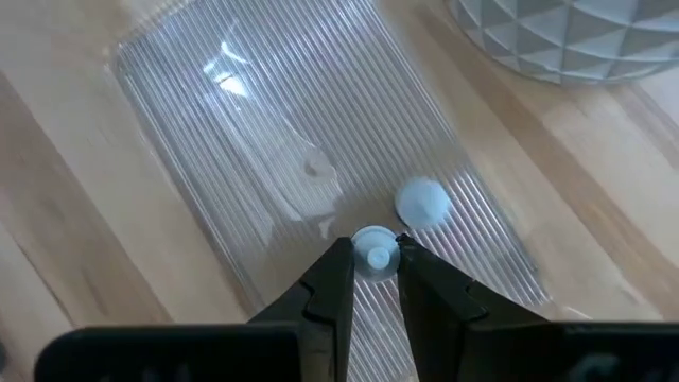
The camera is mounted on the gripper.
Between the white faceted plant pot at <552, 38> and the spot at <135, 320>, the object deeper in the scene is the spot at <135, 320>.
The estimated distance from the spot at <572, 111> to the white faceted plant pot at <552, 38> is 0.05 meters.
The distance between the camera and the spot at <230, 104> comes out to 0.16 meters.
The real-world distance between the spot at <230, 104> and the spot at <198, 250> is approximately 0.07 meters.
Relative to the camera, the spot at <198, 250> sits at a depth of 0.16 meters.
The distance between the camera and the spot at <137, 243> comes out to 0.16 meters.
